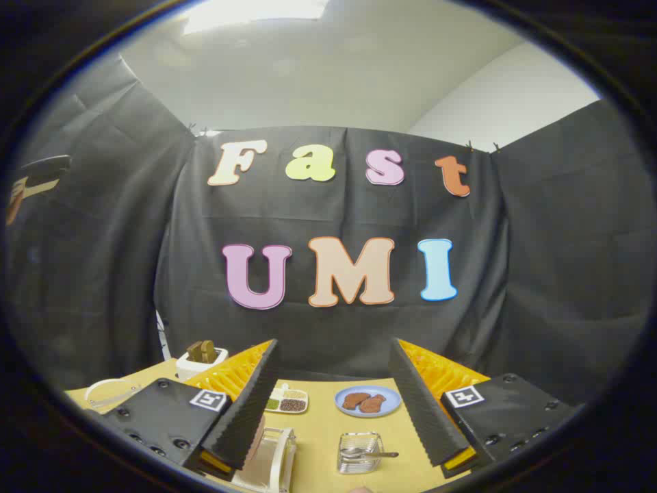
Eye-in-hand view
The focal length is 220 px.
Seen from the camera, the point at (329,392) lies at a depth of 586 mm.
Between the point at (318,248) and the point at (277,104), the one that comes first in depth is the point at (318,248).
The z-distance from the camera to the point at (276,290) is 861 mm.
Seen from the camera, the point at (397,293) lies at a depth of 857 mm.
In camera coordinates, the point at (183,142) has a depth of 987 mm.
